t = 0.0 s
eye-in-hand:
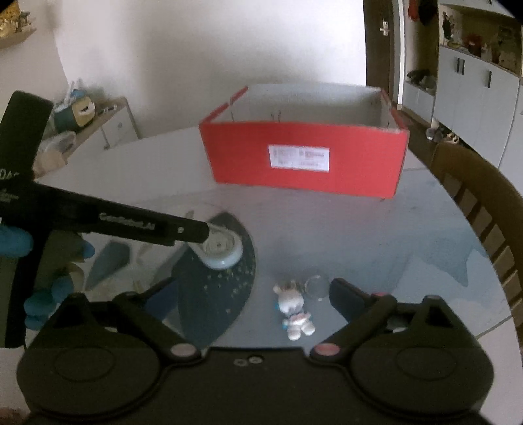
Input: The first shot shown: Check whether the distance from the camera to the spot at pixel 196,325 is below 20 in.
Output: Yes.
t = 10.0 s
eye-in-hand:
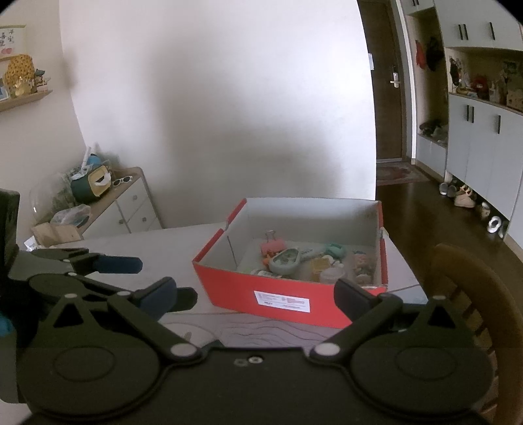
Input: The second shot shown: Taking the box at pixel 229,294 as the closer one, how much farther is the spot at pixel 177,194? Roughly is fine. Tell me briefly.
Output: 37 in.
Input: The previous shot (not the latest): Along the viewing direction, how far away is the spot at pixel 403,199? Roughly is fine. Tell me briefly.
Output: 12 in.
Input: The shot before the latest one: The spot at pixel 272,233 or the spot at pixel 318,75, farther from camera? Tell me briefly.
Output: The spot at pixel 318,75, I'd say.
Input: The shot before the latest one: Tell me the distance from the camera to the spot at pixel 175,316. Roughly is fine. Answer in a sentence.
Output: It's 9 in away.
